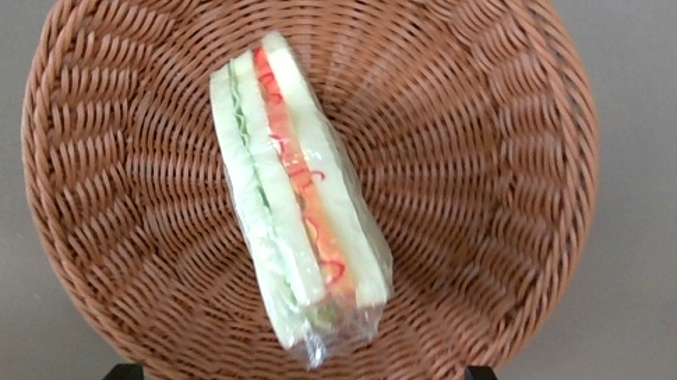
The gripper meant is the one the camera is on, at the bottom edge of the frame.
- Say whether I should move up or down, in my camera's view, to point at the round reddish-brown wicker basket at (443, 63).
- Up.
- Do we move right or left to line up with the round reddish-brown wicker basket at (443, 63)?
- Right.
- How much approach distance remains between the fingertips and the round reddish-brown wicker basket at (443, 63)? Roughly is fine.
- 0.15 m.
